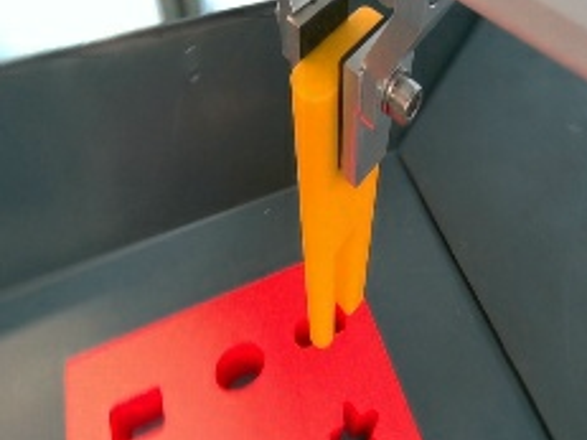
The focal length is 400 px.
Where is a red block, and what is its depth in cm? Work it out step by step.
Position in the image: (174, 423)
Opposite edges: (67, 406), (405, 406)
Span in pixels = 405 − 67 = 338 px
Real span ≈ 23.9 cm
Depth = focal length × real span ÷ span in pixels = 400 × 23.9 ÷ 338 = 28.3 cm
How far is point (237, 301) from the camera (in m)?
0.318
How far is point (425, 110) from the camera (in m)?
0.452
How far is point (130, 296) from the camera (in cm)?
36.6
